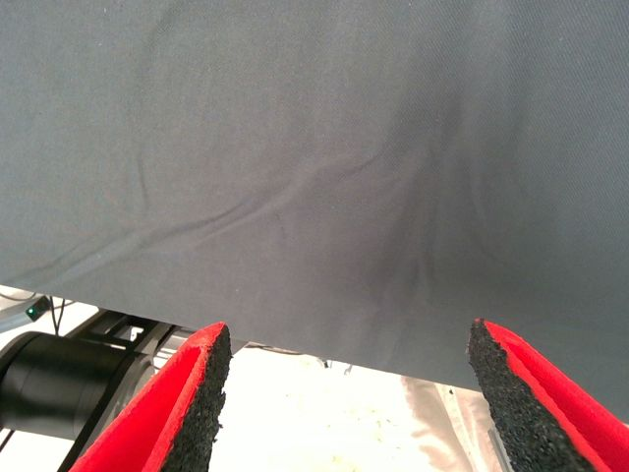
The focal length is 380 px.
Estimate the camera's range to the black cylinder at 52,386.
46.0 centimetres
